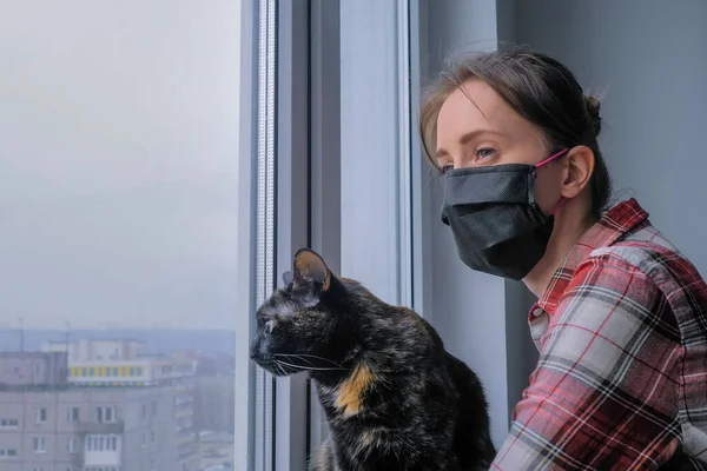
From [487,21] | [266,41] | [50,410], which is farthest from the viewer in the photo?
[487,21]

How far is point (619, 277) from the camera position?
66 centimetres

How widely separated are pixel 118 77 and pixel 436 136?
44 cm

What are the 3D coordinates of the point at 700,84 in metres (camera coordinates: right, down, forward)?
(0.87, -0.38, 1.67)

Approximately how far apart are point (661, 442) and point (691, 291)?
153 millimetres

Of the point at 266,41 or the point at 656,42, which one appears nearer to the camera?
the point at 266,41

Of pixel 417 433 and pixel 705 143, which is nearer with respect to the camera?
pixel 417 433

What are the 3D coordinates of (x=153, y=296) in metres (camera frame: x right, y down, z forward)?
(-0.23, 0.07, 0.75)

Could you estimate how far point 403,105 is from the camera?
136 centimetres

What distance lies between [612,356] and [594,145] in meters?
0.36

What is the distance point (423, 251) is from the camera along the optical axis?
1.38 metres

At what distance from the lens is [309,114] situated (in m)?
1.02

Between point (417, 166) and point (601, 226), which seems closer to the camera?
point (601, 226)

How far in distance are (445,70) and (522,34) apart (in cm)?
97

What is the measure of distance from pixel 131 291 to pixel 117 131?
17 centimetres

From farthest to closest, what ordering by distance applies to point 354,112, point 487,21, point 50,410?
point 487,21 → point 354,112 → point 50,410

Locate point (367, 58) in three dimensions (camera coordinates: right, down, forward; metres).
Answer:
(0.03, -0.33, 1.25)

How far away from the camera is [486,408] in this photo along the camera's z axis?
0.87m

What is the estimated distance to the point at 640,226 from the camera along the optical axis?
2.60ft

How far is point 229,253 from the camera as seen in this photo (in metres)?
0.90

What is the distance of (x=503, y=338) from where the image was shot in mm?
1422

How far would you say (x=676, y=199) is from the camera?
1.67m

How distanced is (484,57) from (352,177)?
350 mm
